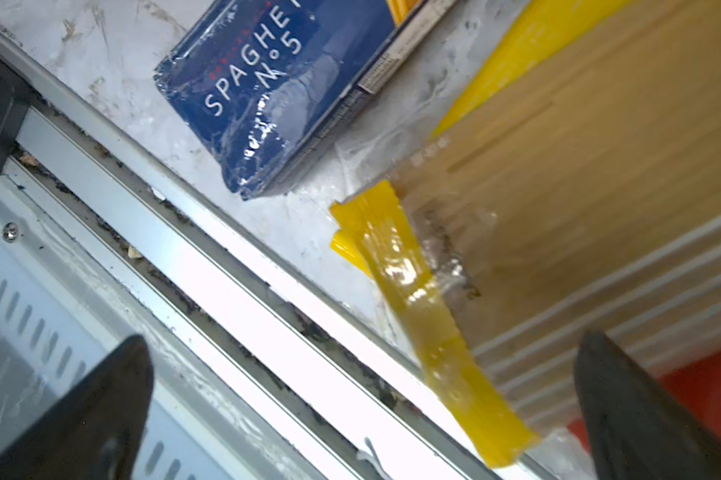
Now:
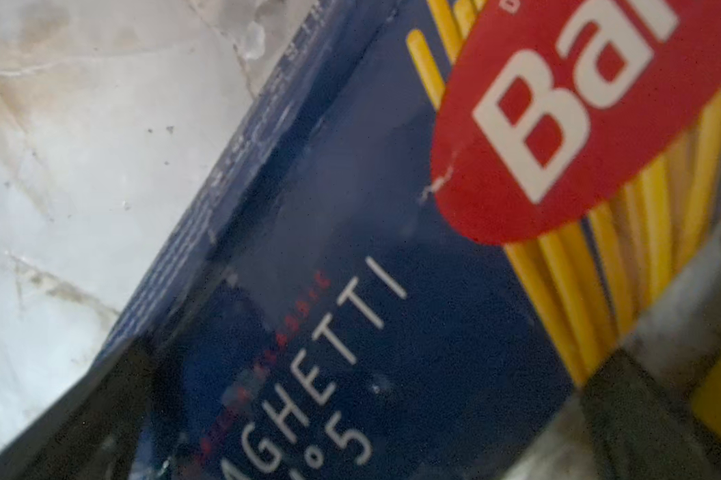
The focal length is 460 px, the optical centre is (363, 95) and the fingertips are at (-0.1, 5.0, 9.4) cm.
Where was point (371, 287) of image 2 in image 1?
out of view
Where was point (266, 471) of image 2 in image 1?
[251, 65]
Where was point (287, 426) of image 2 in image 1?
[264, 41]
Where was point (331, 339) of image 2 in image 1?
out of view
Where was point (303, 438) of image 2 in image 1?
[270, 45]
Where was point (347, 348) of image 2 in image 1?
[296, 1]
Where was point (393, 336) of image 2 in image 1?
out of view
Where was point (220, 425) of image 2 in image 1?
[232, 47]
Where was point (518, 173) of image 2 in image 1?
out of view
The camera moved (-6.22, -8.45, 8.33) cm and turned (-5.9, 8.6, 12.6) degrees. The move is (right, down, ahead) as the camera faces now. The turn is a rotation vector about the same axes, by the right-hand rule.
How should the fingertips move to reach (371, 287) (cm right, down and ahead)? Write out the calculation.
Match in image 1: out of view, so can't triangulate
Depth by eye ≈ 7.6 cm
Right of the camera ≈ 0.1 cm
Down from the camera ≈ 3.0 cm
Offset = (right, down, depth) - fingertips = (0.1, 3.0, 7.6) - (-0.1, 5.0, 9.4) = (0.2, -2.0, -1.8) cm
Between the fingers? no
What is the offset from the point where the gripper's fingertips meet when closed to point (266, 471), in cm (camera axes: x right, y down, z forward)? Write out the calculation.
Match in image 1: (251, 65)
Lens distortion: small
Without the rotation = (251, 65) rotated by (5.9, -8.6, -12.6) degrees = (164, 49)
Disparity in y = 49 - 471 = -422 px
Pixels from centre = 49 - 95 = -46 px
Depth = (focal length · move down - pixels from centre · move ahead) / disparity = (460 · (-8.45) - (-46) · 8.33) / (-422) = (-3887 - (-383.18)) / (-422) = -3503.82 / (-422) = 8.3 cm
Right of the camera ≈ -1.8 cm
Down from the camera ≈ 6.4 cm
Offset = (right, down, depth) - fingertips = (-1.8, 6.4, 8.3) - (-0.1, 5.0, 9.4) = (-1.7, 1.4, -1.1) cm
Between the fingers? yes
